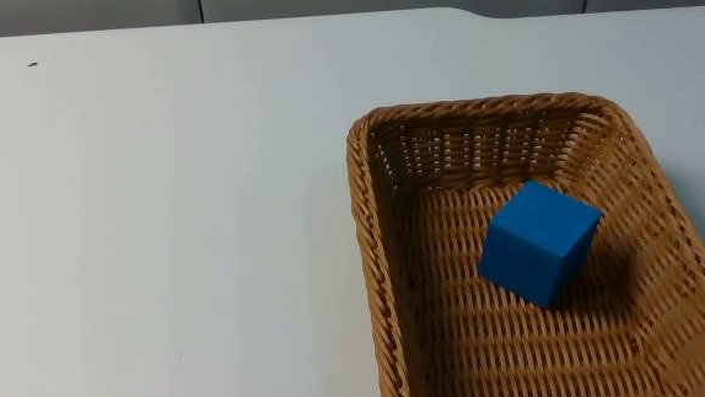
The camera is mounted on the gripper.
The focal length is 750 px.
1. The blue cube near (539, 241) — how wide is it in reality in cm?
6.3 cm
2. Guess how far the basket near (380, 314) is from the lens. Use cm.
42.8 cm
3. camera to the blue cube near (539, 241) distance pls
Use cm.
45.9 cm
